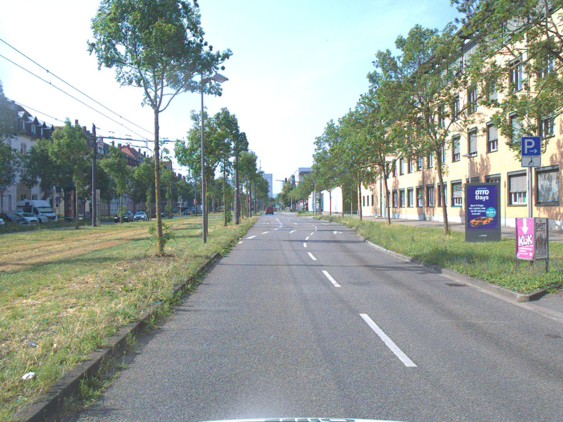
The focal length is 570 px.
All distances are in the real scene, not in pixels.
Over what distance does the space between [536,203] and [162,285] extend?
92.7ft

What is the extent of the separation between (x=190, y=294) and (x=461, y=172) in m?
38.6

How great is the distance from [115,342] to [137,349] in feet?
1.03

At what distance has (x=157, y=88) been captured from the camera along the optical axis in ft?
52.4

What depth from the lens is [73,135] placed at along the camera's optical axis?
4113 centimetres

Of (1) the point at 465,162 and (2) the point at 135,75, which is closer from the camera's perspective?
(2) the point at 135,75

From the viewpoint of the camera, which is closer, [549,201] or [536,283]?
[536,283]

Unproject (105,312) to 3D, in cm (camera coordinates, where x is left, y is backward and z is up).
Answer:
(236, -759, -129)

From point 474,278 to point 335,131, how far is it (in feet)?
149

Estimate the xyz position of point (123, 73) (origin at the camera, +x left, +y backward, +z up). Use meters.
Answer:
(4.20, -15.06, 3.49)

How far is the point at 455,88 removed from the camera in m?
26.6

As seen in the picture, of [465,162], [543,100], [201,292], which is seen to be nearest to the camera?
[201,292]

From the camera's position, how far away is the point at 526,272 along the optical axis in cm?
1173

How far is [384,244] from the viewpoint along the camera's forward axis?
75.8 feet

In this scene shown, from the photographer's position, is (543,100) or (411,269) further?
(543,100)

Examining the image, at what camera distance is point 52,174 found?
65089 millimetres

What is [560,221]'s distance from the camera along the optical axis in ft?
98.7

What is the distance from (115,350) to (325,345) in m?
2.37

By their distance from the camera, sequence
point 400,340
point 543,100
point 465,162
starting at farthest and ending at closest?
point 465,162, point 543,100, point 400,340

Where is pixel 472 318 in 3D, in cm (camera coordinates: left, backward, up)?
(-284, -847, -152)

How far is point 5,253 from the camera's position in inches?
828

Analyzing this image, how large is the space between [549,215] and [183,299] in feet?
88.5

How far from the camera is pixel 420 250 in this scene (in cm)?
1862
